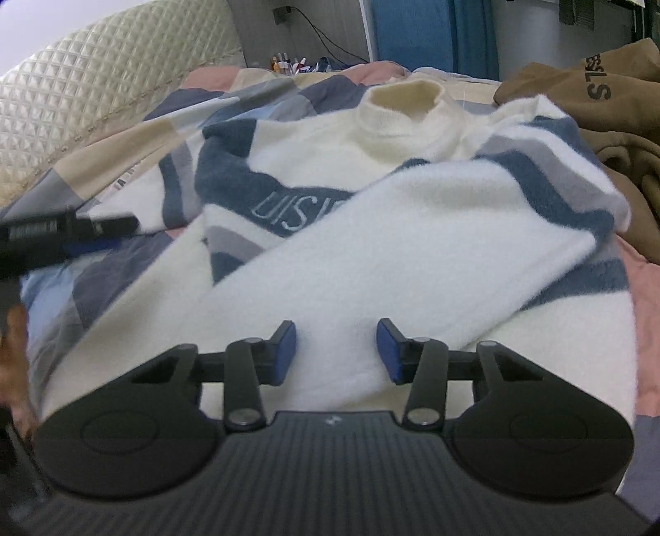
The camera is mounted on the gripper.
1. Along the viewing direction, how far away is the white sweater at pixel (x=371, y=247)?
20.3 cm
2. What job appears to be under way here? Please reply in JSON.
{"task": "folding a sweater on a bed", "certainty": "likely"}
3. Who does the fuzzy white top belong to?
I can't tell from the photo who owns it.
4. Looking at this photo, what's the depth of the patchwork cover at pixel (x=103, y=280)?
31.5 cm
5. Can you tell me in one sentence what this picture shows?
A fuzzy white sweater with blue and grey bands lies partly folded on a bed with a patchwork cover, seen from behind a black two-jawed gripper, with a brown garment off to the right.
